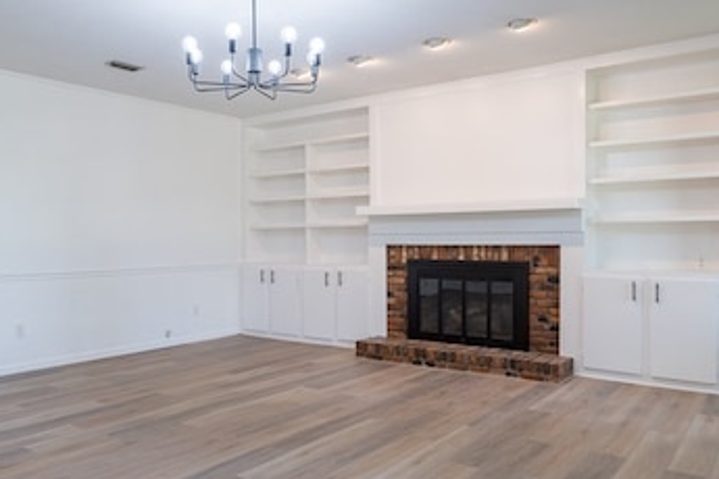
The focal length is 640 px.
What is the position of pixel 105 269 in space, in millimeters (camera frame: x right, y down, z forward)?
(-2604, 308, 6316)

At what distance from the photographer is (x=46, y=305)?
18.9ft

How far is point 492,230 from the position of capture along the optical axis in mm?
6168

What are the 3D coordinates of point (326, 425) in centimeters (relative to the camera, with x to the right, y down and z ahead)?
(-23, 119, 410)

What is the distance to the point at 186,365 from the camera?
5900mm

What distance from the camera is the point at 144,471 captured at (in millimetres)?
3238

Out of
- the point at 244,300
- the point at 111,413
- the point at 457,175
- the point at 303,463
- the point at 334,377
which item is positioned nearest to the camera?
the point at 303,463

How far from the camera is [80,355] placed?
19.8ft

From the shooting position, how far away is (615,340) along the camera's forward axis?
18.2 feet

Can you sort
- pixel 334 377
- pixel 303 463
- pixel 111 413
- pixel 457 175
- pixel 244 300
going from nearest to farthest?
1. pixel 303 463
2. pixel 111 413
3. pixel 334 377
4. pixel 457 175
5. pixel 244 300

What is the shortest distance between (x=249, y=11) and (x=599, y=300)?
144 inches

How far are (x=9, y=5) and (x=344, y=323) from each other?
4455 millimetres

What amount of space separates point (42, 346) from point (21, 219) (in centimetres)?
120

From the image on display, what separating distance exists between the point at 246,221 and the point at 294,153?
3.45 ft

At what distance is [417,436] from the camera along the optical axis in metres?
3.93

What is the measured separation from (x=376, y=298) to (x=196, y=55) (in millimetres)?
3774

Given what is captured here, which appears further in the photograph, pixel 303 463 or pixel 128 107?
pixel 128 107

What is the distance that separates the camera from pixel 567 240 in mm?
5796

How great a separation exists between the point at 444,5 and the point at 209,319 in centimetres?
469

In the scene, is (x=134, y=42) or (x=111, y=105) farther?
(x=111, y=105)

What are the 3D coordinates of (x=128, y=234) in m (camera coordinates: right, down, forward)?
(-2.45, -0.06, 6.56)

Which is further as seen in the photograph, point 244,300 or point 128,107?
point 244,300

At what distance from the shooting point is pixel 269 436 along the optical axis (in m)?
3.86
